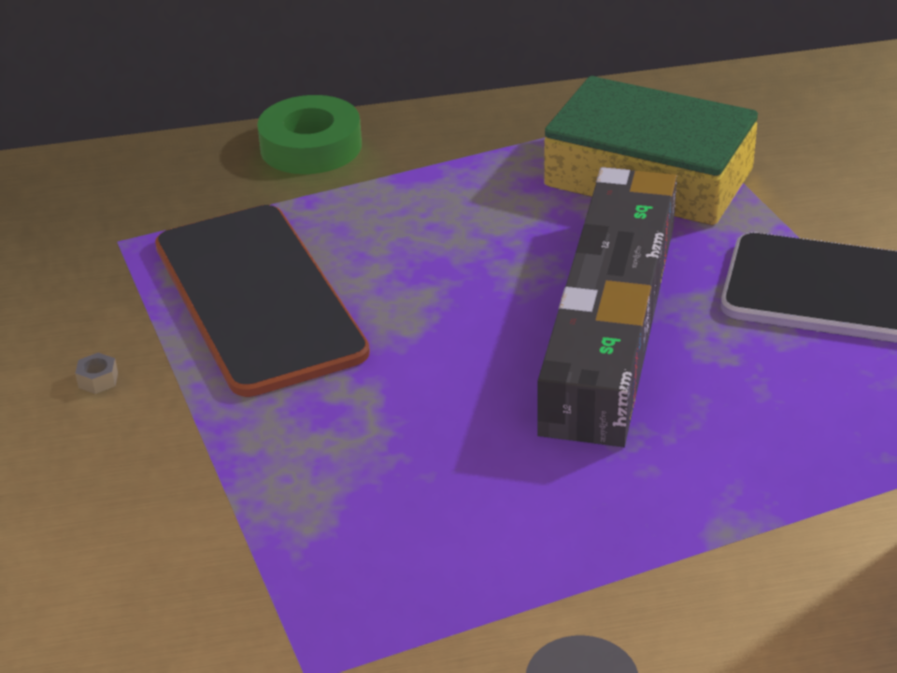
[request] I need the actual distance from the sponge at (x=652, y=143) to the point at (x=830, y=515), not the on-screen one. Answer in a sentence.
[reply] Going straight from the sponge at (x=652, y=143) to the point at (x=830, y=515) covers 27.7 cm.
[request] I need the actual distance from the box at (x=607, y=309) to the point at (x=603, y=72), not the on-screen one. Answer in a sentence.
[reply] Going straight from the box at (x=607, y=309) to the point at (x=603, y=72) covers 53.6 cm.
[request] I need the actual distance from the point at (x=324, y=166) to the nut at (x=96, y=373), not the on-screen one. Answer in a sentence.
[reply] Going straight from the point at (x=324, y=166) to the nut at (x=96, y=373) covers 23.0 cm.
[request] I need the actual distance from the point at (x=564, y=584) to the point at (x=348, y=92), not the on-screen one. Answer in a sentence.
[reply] Going straight from the point at (x=564, y=584) to the point at (x=348, y=92) covers 65.1 cm.
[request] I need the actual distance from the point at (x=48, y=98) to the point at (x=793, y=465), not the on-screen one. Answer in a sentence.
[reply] Going straight from the point at (x=48, y=98) to the point at (x=793, y=465) covers 70.3 cm.
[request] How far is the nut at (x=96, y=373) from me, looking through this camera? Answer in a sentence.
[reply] Relative to the camera, the nut at (x=96, y=373) sits at a depth of 85.3 cm.
